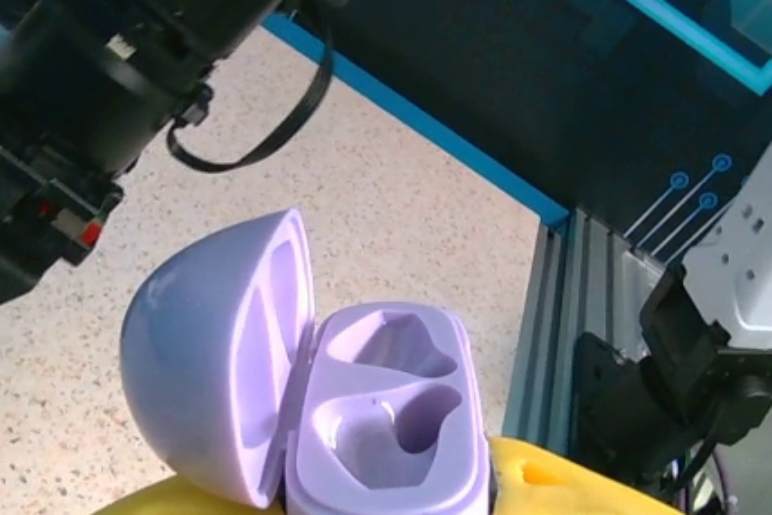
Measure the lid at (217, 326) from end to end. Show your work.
True size ≈ 2.8 cm
Endpoints: (190, 480), (236, 224)
Size in pixels = √((236 − 190)² + (480 − 224)²) = 260 px
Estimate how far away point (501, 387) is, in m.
0.482
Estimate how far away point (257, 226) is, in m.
0.081
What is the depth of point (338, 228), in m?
0.519
